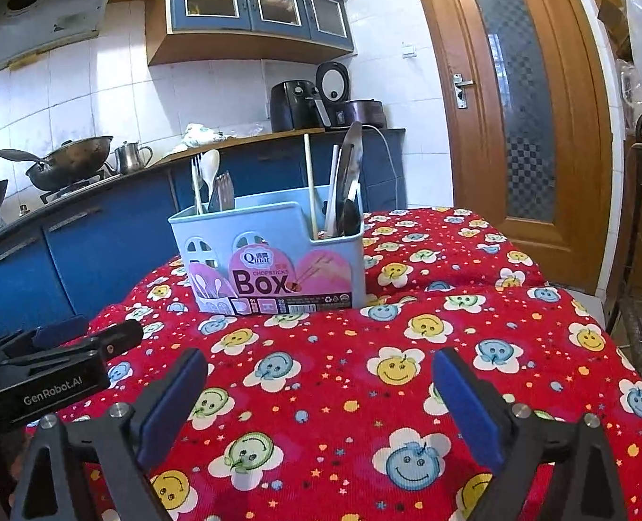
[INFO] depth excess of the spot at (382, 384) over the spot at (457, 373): 83 millimetres
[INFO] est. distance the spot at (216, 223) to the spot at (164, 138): 1122 millimetres
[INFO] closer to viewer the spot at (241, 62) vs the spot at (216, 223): the spot at (216, 223)
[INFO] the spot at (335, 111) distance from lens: 1377 millimetres
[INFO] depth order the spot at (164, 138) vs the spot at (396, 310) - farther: the spot at (164, 138)
